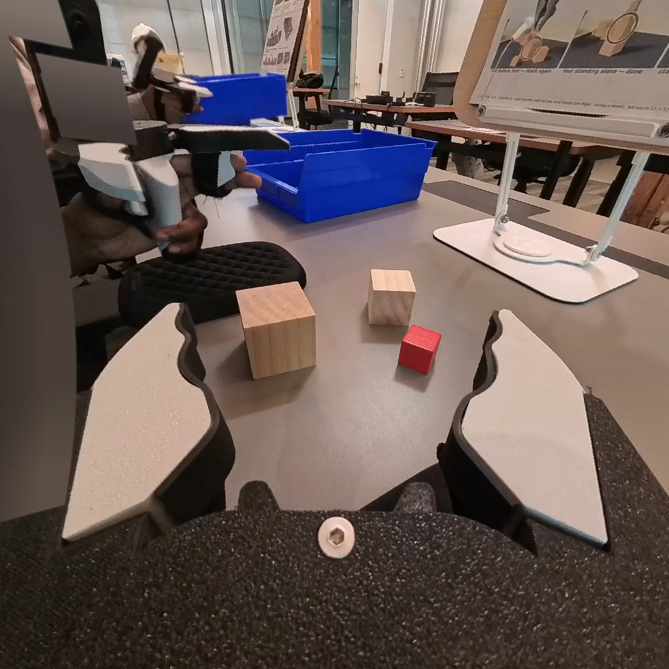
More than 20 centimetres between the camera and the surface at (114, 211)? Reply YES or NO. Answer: YES
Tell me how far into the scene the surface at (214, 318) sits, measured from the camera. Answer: That's 29.9 centimetres.
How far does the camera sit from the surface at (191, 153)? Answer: It's roughly 27.3 centimetres from the lens.
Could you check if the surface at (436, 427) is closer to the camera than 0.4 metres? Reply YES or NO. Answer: YES
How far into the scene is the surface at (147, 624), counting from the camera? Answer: Its depth is about 4.3 centimetres.
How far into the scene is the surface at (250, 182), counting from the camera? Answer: I'd say 29.8 centimetres.
